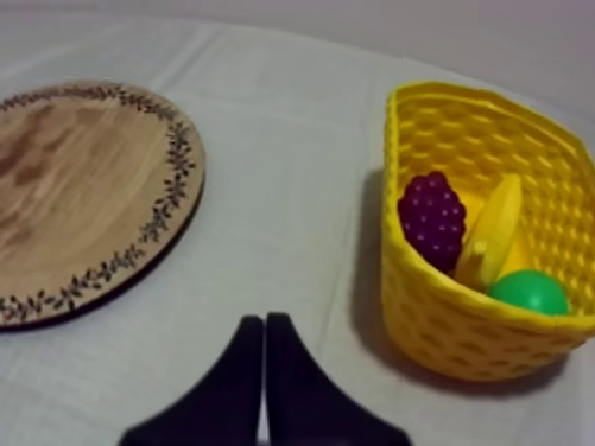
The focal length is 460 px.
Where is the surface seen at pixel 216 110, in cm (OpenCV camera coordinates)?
(-8.1, -11.4, 45.5)

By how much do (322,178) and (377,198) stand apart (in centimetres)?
5.1

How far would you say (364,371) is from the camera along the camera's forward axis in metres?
0.284

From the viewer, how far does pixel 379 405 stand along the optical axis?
269 millimetres

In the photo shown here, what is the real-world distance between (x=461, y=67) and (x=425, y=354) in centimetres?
45.4

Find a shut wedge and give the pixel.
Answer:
[264, 327]

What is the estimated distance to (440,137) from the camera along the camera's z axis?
376 mm

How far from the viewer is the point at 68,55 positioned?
1.684ft

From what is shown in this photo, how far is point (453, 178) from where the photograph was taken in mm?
402

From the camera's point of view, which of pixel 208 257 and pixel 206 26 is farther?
pixel 206 26

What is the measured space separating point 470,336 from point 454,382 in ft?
0.227

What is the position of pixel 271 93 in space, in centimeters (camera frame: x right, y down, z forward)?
(-2.8, -14.1, 48.7)

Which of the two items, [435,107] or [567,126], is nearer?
[435,107]

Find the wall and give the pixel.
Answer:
[346,14]

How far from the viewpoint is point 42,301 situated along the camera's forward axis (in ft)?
0.901

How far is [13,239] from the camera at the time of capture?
315 millimetres

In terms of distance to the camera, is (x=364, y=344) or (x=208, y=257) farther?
(x=208, y=257)

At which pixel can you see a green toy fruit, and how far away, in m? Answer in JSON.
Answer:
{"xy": [531, 291], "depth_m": 0.269}

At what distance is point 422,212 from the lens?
31.8 cm

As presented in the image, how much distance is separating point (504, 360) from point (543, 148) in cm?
19.9
